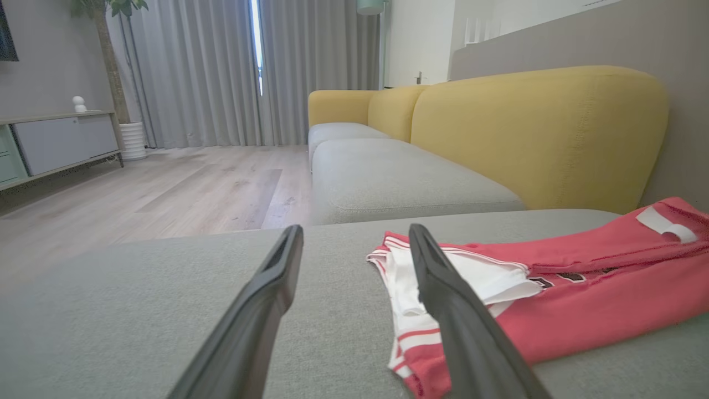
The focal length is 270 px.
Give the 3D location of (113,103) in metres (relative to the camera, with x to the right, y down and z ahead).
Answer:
(-2.354, -1.050, 2.538)

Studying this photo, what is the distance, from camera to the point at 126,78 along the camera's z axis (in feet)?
9.72

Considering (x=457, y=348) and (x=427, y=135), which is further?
(x=427, y=135)

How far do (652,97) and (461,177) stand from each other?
0.48 m

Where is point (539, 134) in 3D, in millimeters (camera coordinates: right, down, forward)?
(500, -207, 718)

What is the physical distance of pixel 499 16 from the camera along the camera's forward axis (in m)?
1.62

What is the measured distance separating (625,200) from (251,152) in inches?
120.18

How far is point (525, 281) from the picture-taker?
261mm

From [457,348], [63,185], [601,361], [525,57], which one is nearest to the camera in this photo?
[457,348]

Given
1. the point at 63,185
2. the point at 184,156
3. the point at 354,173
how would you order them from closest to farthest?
the point at 354,173
the point at 63,185
the point at 184,156

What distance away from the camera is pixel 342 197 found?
2.261ft

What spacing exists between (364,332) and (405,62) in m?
2.77

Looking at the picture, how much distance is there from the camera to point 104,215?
1.40 meters

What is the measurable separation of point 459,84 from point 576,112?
0.65 meters

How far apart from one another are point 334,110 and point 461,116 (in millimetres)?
1815

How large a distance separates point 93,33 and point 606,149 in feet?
12.85

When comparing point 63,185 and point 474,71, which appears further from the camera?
point 63,185

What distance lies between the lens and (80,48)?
7.451 ft

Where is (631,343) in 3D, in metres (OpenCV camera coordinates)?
(0.245, 0.118, 0.224)

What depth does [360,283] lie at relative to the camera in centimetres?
29.5

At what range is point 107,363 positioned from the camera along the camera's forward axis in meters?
0.21

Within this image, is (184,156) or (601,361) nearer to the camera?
(601,361)

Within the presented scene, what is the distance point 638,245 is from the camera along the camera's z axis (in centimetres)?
30.3
